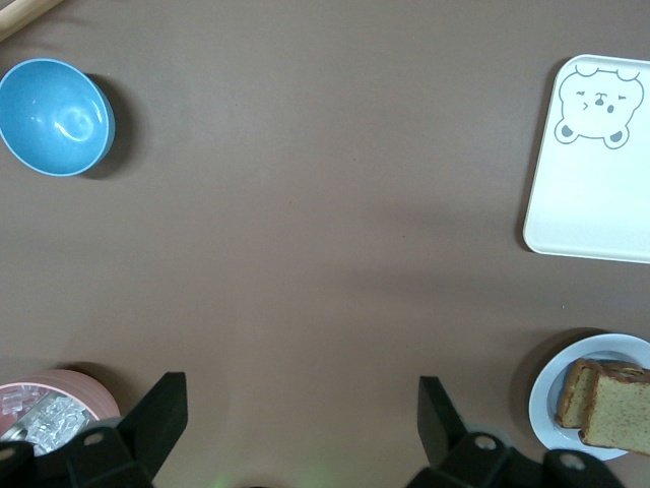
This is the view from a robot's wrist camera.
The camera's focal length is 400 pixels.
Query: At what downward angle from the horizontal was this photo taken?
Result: Roughly 78°.
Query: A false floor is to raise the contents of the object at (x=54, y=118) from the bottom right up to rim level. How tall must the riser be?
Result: Roughly 0.037 meters.
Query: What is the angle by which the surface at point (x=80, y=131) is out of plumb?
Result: Roughly 86°.
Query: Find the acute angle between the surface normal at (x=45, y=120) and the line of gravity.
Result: Roughly 25°.
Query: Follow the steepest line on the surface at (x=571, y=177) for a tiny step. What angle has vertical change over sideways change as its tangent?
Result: Roughly 0°.
